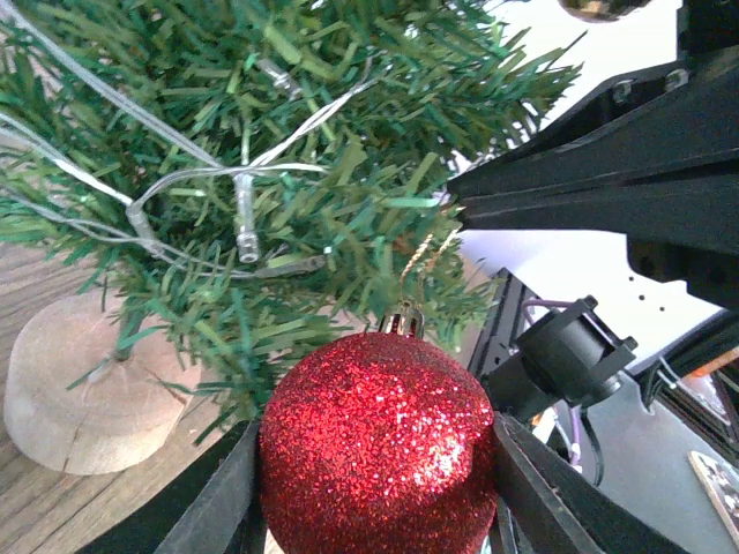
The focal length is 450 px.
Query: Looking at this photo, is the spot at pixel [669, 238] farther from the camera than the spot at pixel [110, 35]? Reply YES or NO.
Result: NO
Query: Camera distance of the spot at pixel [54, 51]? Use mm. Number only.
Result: 122
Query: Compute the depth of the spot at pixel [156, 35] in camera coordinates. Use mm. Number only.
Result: 125
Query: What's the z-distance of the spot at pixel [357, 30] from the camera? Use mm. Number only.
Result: 117
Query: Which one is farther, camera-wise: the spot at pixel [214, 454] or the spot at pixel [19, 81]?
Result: spot at pixel [19, 81]
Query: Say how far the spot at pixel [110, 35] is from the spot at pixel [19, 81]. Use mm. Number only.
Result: 43
